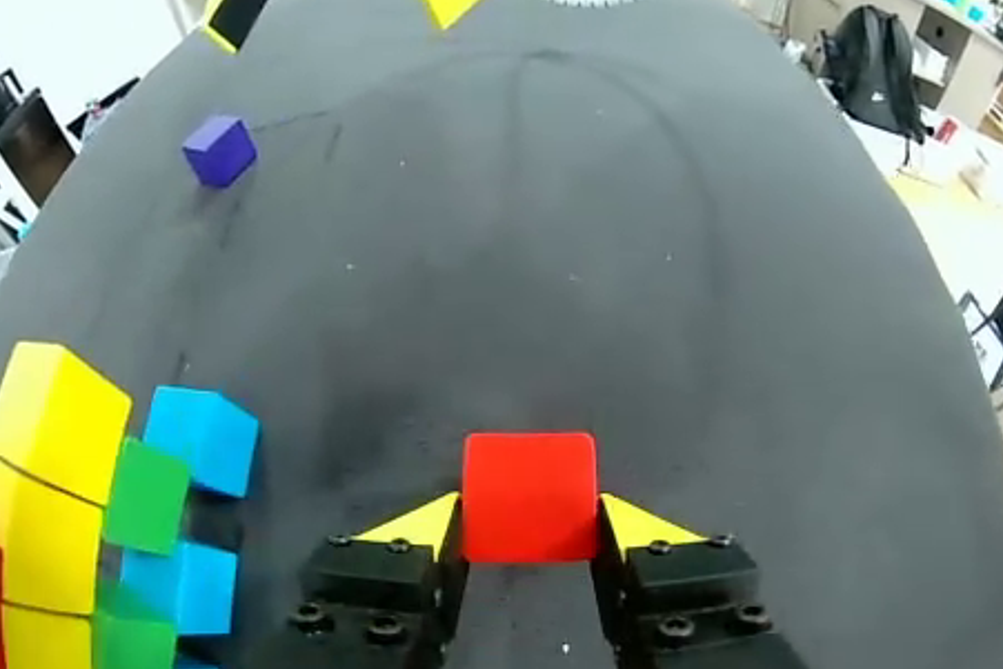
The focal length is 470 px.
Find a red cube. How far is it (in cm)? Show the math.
Pixel: (530, 481)
Edges: (463, 498), (597, 498)
Apparent size = 597 − 463 = 134 px
Physical size ≈ 3.1 cm
Distance from the camera = focal length × physical size / apparent size = 470 × 3.1 / 134 = 10.9 cm
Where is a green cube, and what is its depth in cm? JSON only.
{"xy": [147, 481], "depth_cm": 9.1}
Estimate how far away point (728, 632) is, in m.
0.057
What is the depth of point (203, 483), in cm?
11.7
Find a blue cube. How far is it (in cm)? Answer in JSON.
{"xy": [199, 425], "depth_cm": 12.1}
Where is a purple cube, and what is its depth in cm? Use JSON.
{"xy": [219, 147], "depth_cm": 20.5}
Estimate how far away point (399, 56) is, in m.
0.293
